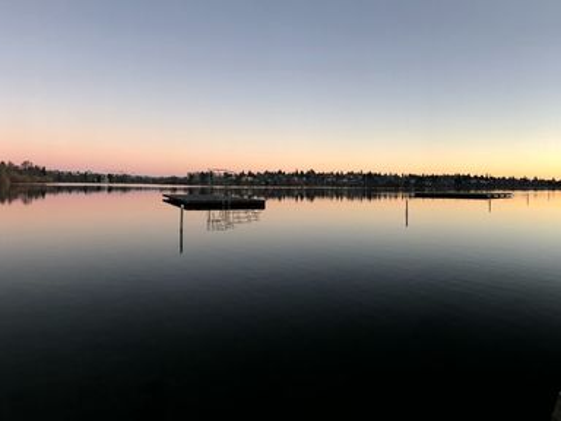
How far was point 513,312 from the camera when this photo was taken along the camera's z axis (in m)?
16.3

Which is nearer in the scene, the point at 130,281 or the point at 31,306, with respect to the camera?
the point at 31,306

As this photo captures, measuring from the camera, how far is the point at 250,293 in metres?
18.2

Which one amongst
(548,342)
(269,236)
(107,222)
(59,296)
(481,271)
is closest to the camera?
(548,342)

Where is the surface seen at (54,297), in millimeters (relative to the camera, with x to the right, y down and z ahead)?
(-8022, 3085, 16548)

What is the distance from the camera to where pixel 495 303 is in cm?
1748

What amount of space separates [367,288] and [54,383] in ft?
41.6

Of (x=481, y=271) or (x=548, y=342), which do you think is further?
(x=481, y=271)

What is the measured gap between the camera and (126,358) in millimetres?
10852

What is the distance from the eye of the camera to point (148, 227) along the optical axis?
4347 centimetres

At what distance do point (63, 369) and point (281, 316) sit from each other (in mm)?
6766

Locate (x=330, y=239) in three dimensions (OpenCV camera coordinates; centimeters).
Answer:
(360, 212, 3680)

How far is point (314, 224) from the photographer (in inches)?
1927

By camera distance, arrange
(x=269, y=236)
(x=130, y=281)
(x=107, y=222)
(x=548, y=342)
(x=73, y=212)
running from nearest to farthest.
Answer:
(x=548, y=342) < (x=130, y=281) < (x=269, y=236) < (x=107, y=222) < (x=73, y=212)

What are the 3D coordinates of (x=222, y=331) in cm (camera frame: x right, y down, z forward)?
(-162, 332, 1331)

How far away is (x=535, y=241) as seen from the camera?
36335 mm

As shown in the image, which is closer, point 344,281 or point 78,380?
point 78,380

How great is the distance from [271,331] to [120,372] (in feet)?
15.1

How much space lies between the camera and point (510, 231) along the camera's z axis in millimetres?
44325

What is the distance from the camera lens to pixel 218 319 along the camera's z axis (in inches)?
570

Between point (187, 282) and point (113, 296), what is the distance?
3.50m

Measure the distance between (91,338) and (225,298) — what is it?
18.9 ft

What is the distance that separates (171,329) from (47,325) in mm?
3583
